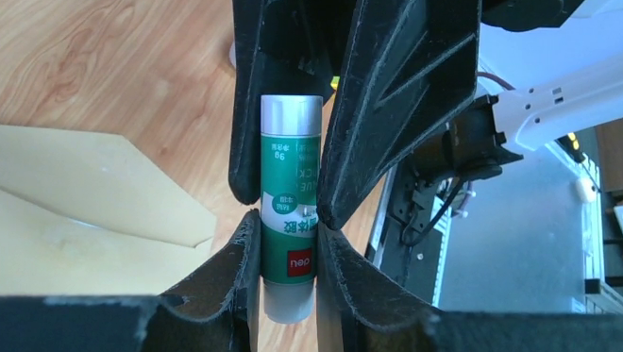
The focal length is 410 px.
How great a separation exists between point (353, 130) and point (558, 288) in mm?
777

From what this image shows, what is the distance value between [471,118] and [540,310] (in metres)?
0.392

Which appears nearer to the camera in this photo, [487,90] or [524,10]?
[524,10]

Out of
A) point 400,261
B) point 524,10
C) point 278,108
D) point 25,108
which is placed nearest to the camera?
point 278,108

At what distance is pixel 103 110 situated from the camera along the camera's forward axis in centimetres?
36.3

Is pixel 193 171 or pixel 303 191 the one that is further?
pixel 193 171

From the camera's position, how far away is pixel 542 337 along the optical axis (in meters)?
0.033

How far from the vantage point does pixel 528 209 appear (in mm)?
741

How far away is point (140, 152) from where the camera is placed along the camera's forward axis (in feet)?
1.218

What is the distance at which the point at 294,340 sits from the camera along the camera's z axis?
1.357ft

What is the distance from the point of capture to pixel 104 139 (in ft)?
1.167

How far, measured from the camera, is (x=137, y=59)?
395 millimetres

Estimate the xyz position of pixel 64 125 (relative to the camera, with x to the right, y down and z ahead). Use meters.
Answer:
(-0.213, -0.044, 0.341)

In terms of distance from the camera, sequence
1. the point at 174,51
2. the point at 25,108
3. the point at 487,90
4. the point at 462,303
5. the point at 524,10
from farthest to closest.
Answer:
the point at 487,90 > the point at 462,303 > the point at 174,51 > the point at 25,108 > the point at 524,10

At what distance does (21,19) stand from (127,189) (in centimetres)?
17.4

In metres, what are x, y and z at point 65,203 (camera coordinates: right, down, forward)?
(-0.201, 0.023, 0.324)

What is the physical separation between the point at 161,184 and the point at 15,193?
0.114 m

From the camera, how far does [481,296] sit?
1.969 feet

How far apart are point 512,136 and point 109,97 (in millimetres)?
416

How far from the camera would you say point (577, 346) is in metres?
0.033

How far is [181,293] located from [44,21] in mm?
386

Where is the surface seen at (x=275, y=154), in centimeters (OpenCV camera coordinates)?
(-1.1, -0.7, 12.7)

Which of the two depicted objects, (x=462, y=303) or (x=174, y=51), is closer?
(x=174, y=51)
